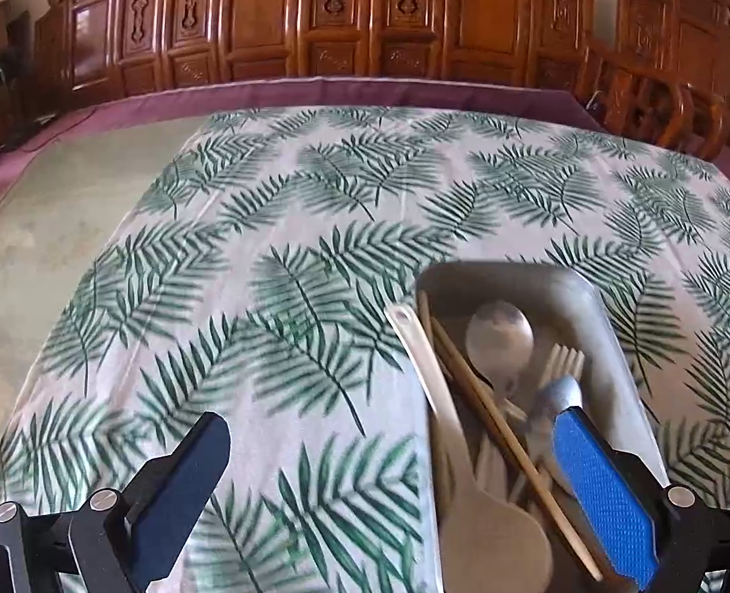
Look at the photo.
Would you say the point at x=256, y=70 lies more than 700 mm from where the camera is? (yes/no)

Yes

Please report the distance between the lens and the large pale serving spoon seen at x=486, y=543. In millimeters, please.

157

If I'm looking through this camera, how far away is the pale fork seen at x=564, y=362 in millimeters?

233

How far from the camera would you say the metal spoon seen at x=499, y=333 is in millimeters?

239

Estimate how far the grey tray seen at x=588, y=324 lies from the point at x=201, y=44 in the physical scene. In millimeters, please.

1371

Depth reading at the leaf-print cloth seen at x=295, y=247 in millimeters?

348

